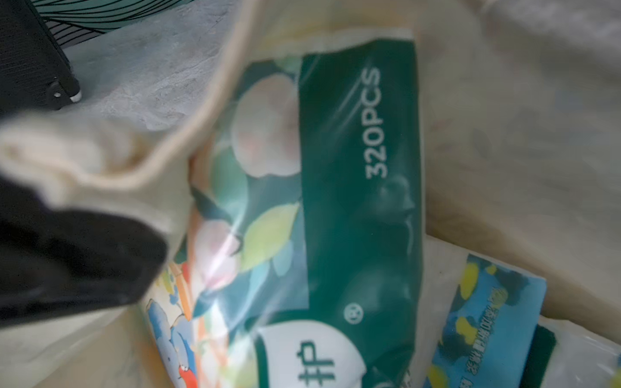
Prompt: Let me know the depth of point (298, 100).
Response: 59 mm

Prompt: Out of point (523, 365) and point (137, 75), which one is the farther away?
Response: point (137, 75)

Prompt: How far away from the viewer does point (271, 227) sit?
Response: 59 mm

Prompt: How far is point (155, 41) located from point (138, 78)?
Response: 75 mm

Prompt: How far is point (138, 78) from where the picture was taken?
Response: 407 mm

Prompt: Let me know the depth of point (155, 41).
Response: 444 mm

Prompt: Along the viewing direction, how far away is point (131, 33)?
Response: 441 mm

